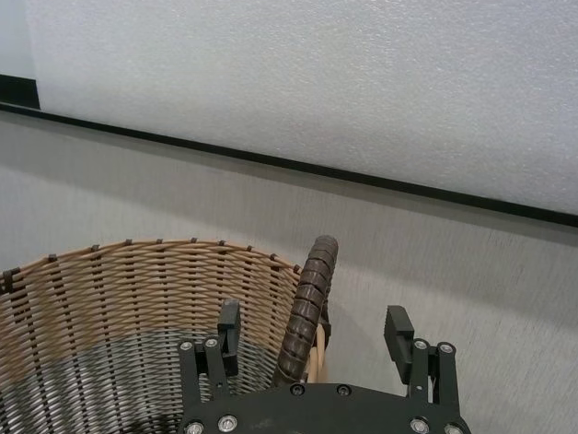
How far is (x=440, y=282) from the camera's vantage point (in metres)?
0.438

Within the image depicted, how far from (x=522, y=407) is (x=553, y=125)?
0.345 m

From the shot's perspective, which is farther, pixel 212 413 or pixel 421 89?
pixel 421 89

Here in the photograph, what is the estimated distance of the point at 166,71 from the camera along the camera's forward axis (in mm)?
469

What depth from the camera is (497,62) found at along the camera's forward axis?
0.327 meters

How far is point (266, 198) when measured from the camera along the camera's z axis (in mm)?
497

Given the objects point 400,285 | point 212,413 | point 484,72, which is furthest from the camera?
point 400,285

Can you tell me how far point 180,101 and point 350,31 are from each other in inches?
9.19

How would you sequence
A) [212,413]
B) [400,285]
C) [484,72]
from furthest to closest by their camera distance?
[400,285] > [484,72] > [212,413]

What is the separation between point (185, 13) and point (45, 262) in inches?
12.71

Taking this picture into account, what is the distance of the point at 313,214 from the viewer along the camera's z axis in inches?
18.76

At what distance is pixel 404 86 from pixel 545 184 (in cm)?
16.5

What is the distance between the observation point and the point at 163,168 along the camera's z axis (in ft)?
1.809

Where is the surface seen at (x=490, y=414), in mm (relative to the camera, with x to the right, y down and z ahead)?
(262, 256, 467)

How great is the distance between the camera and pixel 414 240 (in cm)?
43.5

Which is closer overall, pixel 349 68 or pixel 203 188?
pixel 349 68

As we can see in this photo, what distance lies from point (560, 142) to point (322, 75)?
237 millimetres

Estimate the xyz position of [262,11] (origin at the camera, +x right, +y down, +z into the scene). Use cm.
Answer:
(-2.9, -22.4, 39.5)

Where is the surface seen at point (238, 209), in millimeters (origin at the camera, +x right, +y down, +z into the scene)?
(-72, -10, 521)

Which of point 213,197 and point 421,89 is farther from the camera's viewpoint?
point 213,197

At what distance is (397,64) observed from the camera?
36.1 cm

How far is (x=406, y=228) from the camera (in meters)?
0.433

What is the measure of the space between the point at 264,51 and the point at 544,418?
0.553m
